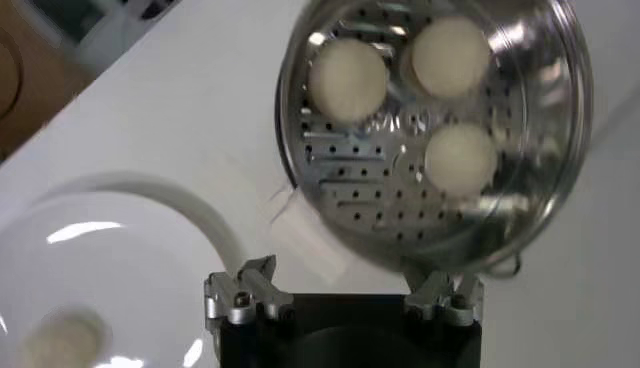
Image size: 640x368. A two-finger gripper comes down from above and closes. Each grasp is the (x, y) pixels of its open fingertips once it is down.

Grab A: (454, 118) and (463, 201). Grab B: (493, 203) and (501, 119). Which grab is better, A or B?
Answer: A

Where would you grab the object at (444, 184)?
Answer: [[453, 202], [459, 116]]

